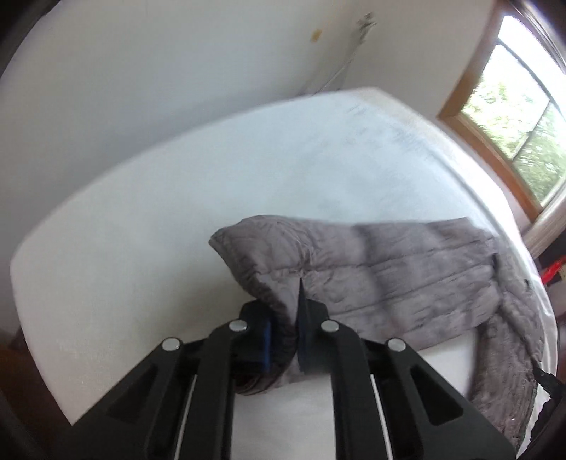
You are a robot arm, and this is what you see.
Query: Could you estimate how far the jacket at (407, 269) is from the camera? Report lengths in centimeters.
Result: approx. 21 cm
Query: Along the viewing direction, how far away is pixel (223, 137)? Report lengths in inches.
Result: approx. 12 in
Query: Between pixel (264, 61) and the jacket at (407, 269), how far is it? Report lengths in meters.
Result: approx. 1.07 m
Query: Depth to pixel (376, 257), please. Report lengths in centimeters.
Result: approx. 21 cm
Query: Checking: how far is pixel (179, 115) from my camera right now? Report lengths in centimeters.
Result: approx. 61 cm
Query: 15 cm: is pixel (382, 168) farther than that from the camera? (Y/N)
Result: Y
